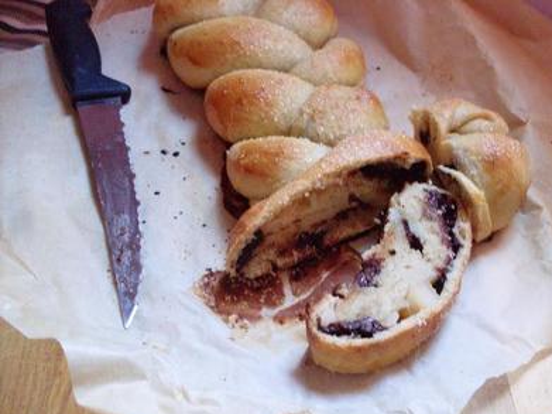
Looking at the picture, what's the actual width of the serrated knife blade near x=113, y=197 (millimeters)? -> roughly 18 millimeters
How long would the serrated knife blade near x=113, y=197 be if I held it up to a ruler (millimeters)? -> My estimate is 116 millimeters.
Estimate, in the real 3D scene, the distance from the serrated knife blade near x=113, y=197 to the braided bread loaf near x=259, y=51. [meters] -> Close to 0.115 meters.
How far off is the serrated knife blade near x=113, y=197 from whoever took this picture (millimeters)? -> 635 millimeters, roughly.
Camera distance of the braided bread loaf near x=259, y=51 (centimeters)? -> The braided bread loaf near x=259, y=51 sits about 67.7 centimeters away.
